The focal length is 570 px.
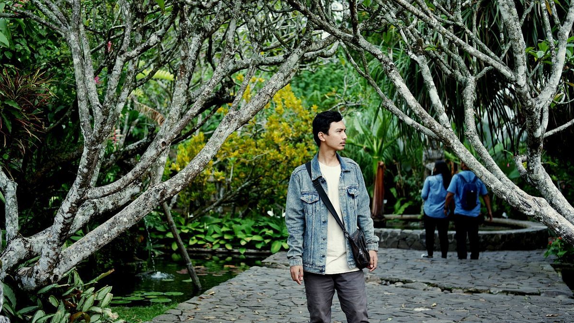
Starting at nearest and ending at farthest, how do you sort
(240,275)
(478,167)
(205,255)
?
1. (478,167)
2. (240,275)
3. (205,255)

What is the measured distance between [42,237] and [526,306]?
511cm

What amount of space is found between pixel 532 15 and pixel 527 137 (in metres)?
3.47

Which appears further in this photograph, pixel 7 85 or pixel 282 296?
pixel 282 296

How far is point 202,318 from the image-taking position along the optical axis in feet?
19.4

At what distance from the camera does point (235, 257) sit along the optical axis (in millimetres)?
11115

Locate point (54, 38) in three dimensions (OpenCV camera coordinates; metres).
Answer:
(-2.51, -1.33, 6.20)

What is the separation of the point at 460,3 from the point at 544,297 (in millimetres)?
3912

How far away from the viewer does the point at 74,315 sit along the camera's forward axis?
469cm

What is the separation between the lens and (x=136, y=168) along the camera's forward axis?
4.41 m

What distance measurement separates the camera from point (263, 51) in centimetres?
742

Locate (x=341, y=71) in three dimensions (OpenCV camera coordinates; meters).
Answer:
(1.86, -3.06, 19.53)

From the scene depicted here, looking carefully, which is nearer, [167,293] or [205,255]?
[167,293]

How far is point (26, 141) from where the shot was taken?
18.4ft

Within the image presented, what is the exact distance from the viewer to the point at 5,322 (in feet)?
11.2

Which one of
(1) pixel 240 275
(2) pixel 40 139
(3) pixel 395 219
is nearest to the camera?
(2) pixel 40 139

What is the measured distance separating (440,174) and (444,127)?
5434 millimetres

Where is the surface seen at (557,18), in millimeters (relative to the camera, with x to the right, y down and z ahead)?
(2052, -1082, 4359)

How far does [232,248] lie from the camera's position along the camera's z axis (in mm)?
11647

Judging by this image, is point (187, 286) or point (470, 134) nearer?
point (470, 134)

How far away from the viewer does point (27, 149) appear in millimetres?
5796

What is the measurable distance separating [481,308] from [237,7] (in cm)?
418

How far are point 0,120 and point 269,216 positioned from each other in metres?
8.16
